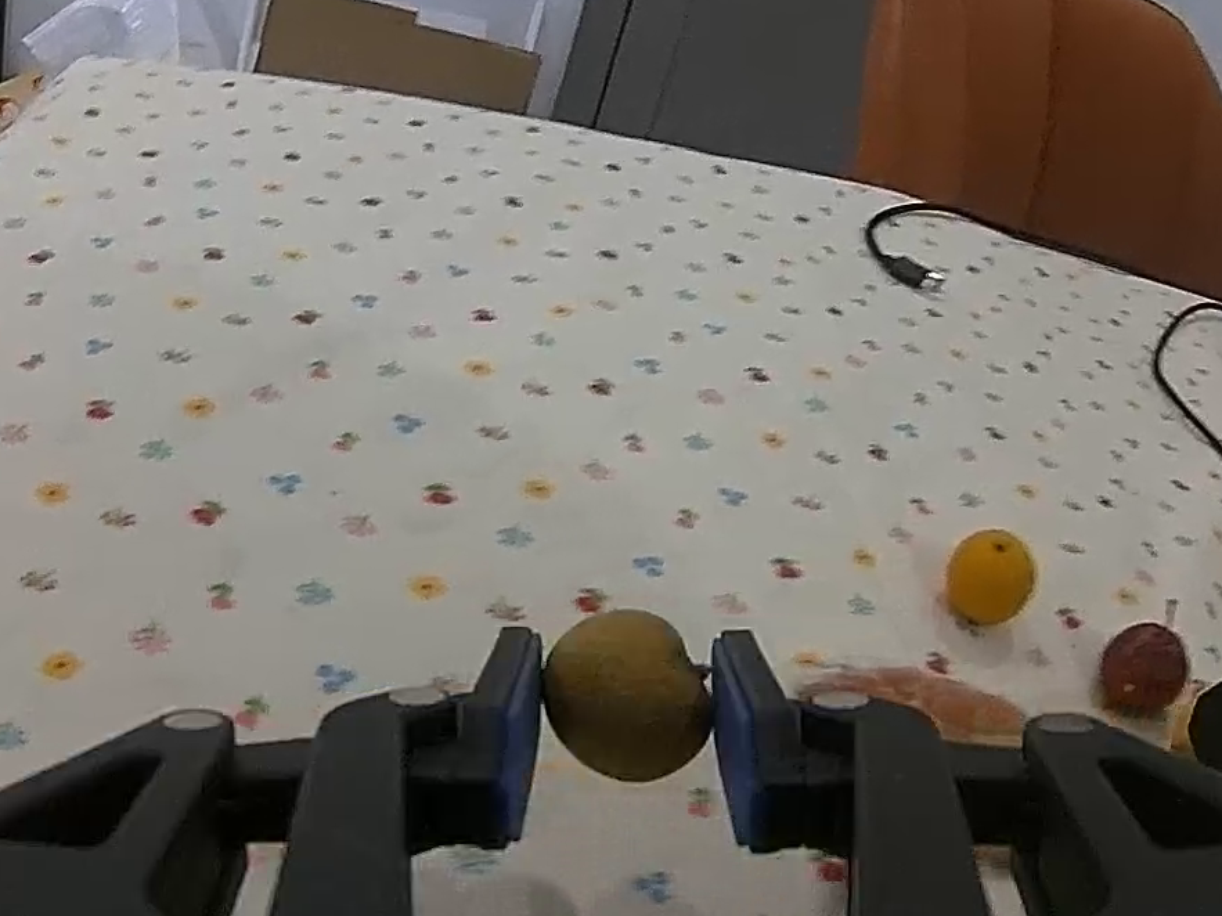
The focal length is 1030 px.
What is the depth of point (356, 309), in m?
0.304
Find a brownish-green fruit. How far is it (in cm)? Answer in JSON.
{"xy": [624, 695], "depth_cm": 13.5}
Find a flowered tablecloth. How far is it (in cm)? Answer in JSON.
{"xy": [230, 386], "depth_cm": 25.8}
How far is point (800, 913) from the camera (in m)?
0.178
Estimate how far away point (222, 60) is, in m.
1.548
